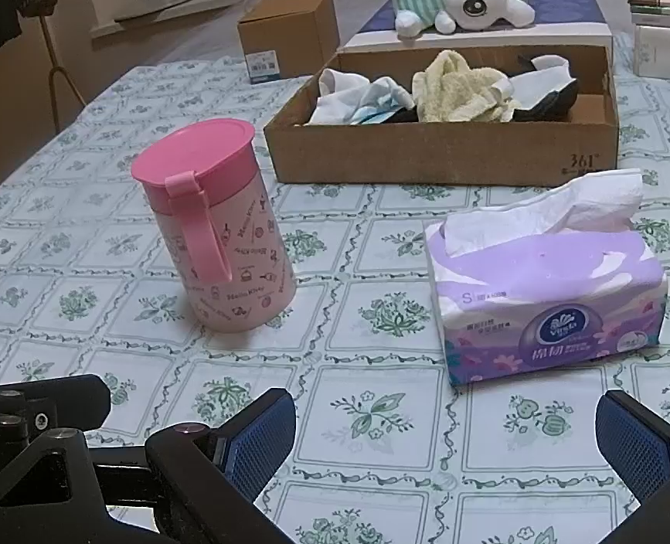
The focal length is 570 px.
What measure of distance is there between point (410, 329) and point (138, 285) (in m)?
0.26

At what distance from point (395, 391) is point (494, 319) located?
0.08m

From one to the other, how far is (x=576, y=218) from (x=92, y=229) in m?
0.51

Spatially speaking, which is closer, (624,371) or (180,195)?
(624,371)

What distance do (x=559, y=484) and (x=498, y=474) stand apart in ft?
0.11

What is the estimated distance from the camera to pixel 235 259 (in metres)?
0.40

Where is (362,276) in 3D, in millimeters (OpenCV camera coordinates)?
(21, 3, 452)

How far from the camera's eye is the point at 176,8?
169.0 centimetres

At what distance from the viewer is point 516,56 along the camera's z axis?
0.62 meters

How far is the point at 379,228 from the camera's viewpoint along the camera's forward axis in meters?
0.50

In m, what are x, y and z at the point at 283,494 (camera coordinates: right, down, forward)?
(-0.033, 0.128, 0.319)

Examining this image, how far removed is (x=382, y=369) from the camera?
1.210 ft

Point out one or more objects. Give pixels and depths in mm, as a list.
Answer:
- tissue pack [545,294]: 300 mm

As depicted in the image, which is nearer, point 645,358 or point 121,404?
point 645,358

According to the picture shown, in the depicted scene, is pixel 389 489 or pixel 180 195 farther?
pixel 180 195

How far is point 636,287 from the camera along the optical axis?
0.29m

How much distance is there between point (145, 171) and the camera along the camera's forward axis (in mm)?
380

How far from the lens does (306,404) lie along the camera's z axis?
36.5 centimetres
